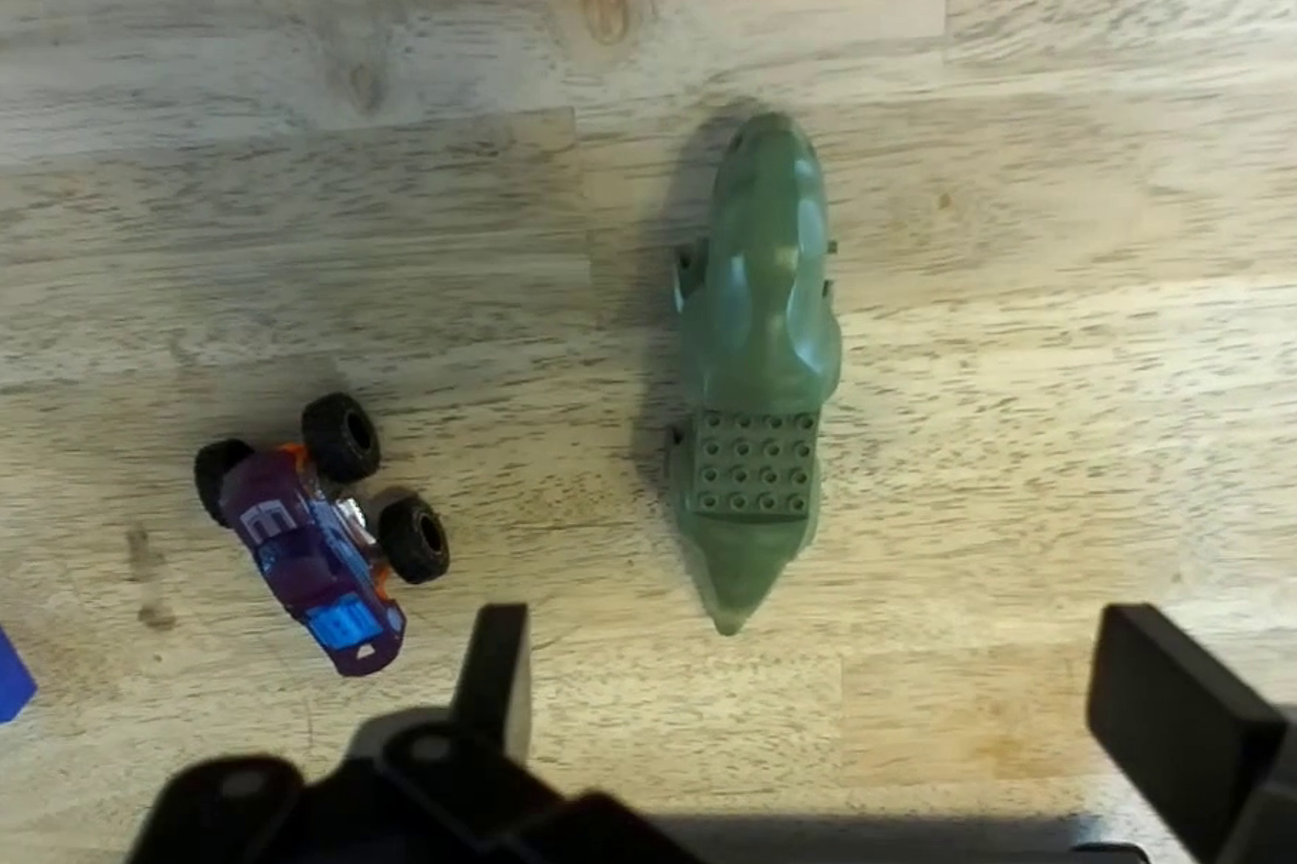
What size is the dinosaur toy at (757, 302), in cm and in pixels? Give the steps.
Actual size ≈ 14.2 cm
Endpoints: (745, 622), (765, 111)
Size in pixels = √((765 − 745)² + (622 − 111)²) = 511 px
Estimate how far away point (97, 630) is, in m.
0.378
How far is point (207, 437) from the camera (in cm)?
33.8
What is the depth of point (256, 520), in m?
0.301
